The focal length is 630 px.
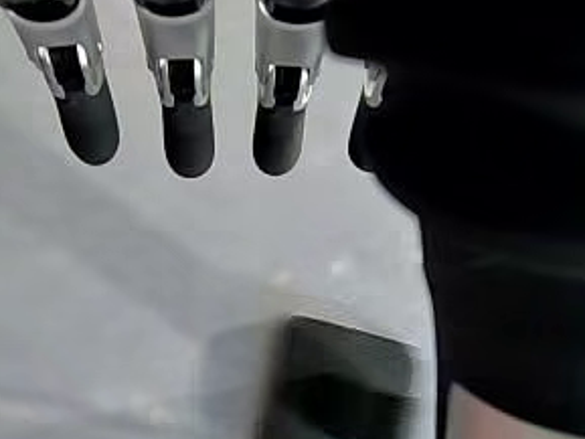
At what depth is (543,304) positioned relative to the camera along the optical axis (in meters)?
0.063

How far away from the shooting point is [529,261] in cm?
6.1

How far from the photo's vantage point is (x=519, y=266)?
0.062 meters

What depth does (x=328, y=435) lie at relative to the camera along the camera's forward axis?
255 millimetres

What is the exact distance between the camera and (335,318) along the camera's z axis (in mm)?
263

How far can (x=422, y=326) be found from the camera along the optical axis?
0.272 m

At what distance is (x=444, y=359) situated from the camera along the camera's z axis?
7.9cm

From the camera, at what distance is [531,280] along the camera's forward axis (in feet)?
0.204

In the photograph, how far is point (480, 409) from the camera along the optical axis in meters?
0.076
